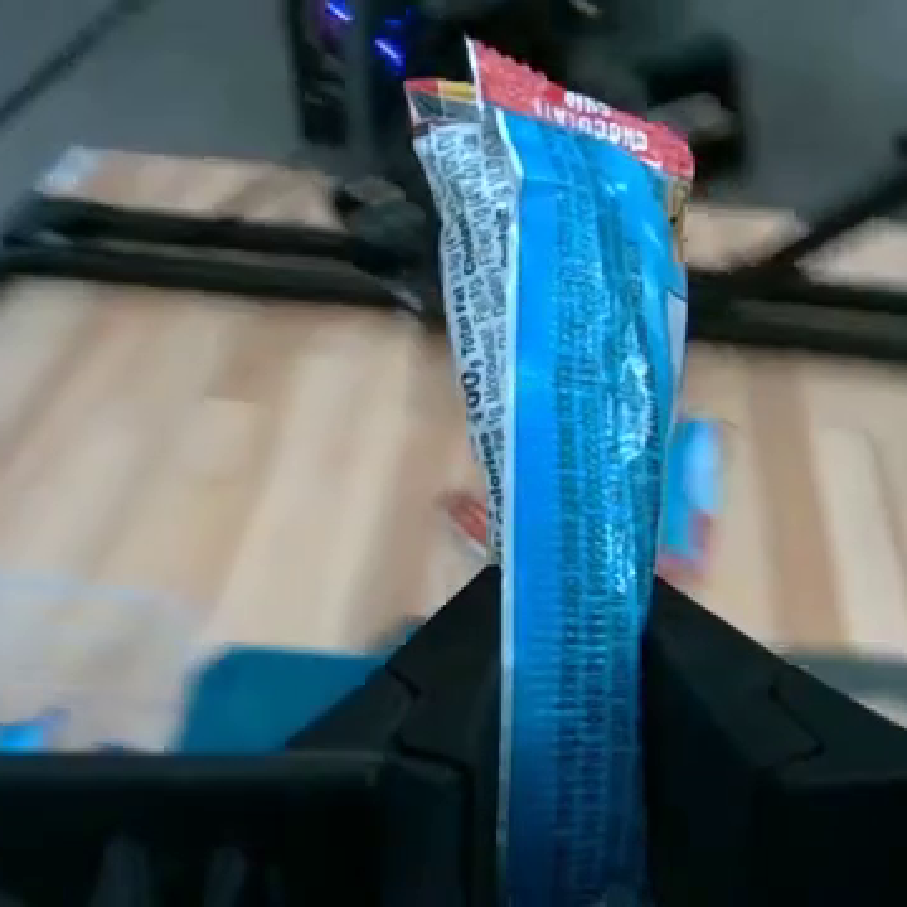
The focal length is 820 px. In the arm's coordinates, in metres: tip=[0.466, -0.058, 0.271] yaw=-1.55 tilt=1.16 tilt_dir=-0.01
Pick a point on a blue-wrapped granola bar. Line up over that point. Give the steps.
Blue-wrapped granola bar: pixel (560, 353)
Spot straight below the gripper: (568, 604)
Error right in the picture: about -0.004 m
Error up in the picture: about 0.007 m
Picture right, in the arm's axes = (cos(yaw), sin(yaw)) = (cos(-1.55), sin(-1.55)) = (0.021, -1.000)
Picture up, in the arm's axes = (-sin(yaw), cos(yaw)) = (1.000, 0.021)
Move = error right * picture right + error up * picture up = -0.004 * (0.021, -1.000) + 0.007 * (1.000, 0.021) = (0.007, 0.004) m
New position = tip + move = (0.466, -0.058) + (0.007, 0.004) = (0.473, -0.054) m
Distance to move = sqrt(0.007^2 + 0.004^2) = 0.008 m
Lined up before moving (within 0.02 m)? 0.008 < 0.02, so yes
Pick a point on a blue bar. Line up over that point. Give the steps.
Blue bar: pixel (568, 628)
Spot straight below the gripper: (568, 604)
Error right in the picture: about -0.003 m
Error up in the picture: about -0.018 m
Picture right, in the arm's axes = (cos(yaw), sin(yaw)) = (cos(-1.55), sin(-1.55)) = (0.021, -1.000)
Picture up, in the arm's axes = (-sin(yaw), cos(yaw)) = (1.000, 0.021)
Move = error right * picture right + error up * picture up = -0.003 * (0.021, -1.000) + (-0.018) * (1.000, 0.021) = (-0.018, 0.003) m
New position = tip + move = (0.466, -0.058) + (-0.018, 0.003) = (0.448, -0.055) m
Distance to move = sqrt((-0.018)^2 + 0.003^2) = 0.018 m
Lined up before moving (within 0.02 m)? 0.018 < 0.02, so yes
